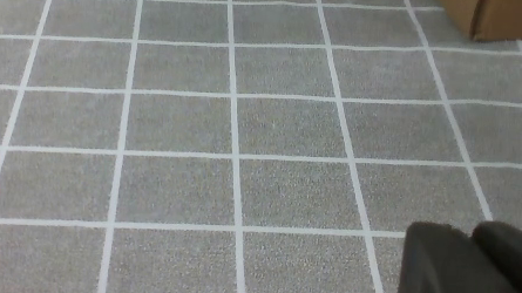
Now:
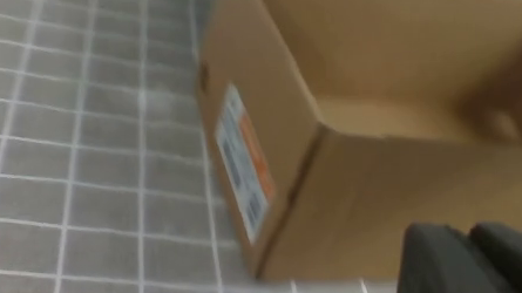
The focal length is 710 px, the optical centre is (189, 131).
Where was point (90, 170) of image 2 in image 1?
out of view
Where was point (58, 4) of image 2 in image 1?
out of view
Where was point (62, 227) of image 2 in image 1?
[227, 3]
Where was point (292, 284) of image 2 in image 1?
[519, 42]
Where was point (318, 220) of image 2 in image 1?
out of view
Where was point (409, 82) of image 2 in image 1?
out of view
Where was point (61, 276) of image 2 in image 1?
[234, 44]
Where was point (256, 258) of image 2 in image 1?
[468, 9]
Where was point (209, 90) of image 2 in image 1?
out of view
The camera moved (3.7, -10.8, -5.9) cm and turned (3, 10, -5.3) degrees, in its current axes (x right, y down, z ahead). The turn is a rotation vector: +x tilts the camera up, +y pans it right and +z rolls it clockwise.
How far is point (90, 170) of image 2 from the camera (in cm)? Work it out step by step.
Same point in image 1: out of view, so can't triangulate
Estimated depth ≈ 47.9 cm
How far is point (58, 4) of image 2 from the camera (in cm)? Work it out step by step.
Same point in image 1: out of view, so can't triangulate
Estimated depth ≈ 62.9 cm
